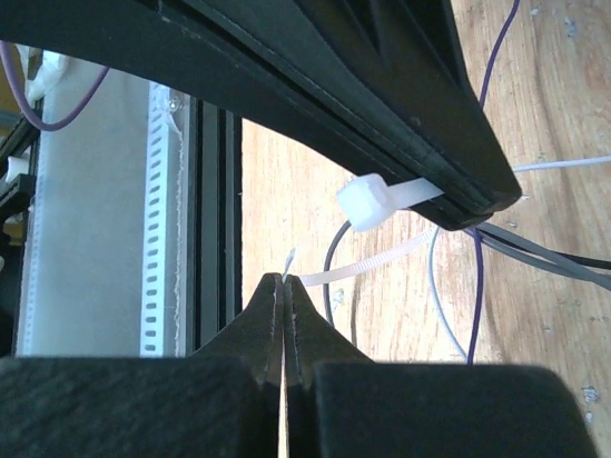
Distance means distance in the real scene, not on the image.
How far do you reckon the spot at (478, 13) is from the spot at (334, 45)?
14.4 centimetres

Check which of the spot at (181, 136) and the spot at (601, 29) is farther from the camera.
the spot at (181, 136)

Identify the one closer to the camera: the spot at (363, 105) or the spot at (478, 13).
the spot at (363, 105)

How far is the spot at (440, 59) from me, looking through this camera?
10.0 centimetres

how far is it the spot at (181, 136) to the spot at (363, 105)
29.0 centimetres

